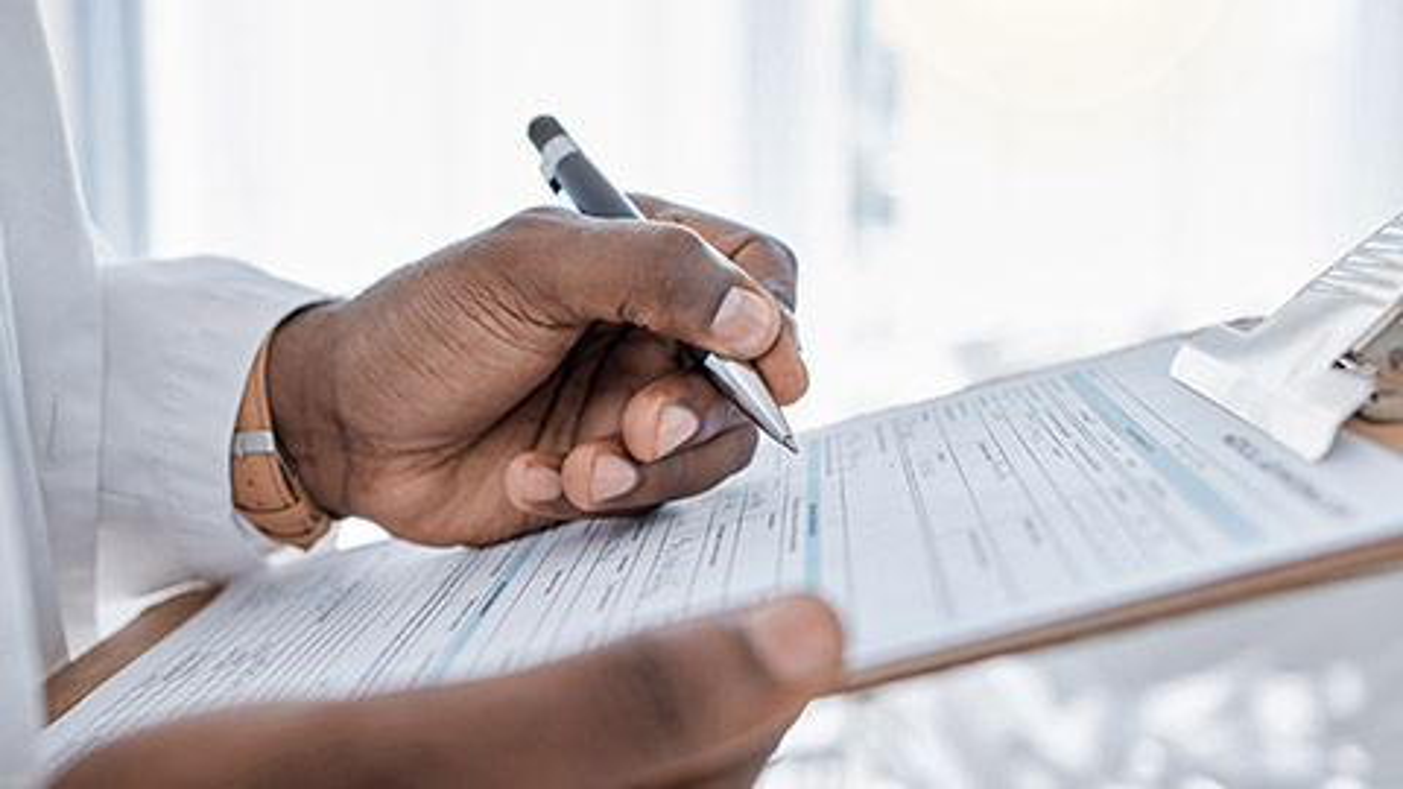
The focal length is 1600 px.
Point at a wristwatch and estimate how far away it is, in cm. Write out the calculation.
Location: (270, 471)
Opposite edges: (258, 349), (290, 544)
Size in pixels = sqrt((290 - 258)**2 + (544 - 349)**2) = 198 px
True size ~ 5.5 cm
Distance = focal length * true size / size in pixels = 1600 * 5.5 / 198 = 44.4 cm
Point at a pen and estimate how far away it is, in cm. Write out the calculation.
Location: (621, 206)
Opposite edges: (536, 118), (793, 451)
Size in pixels = sqrt((793 - 536)**2 + (451 - 118)**2) = 421 px
True size ~ 11.8 cm
Distance = focal length * true size / size in pixels = 1600 * 11.8 / 421 = 44.8 cm
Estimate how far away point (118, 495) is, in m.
0.453
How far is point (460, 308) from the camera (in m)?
0.420
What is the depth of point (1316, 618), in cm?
52.4
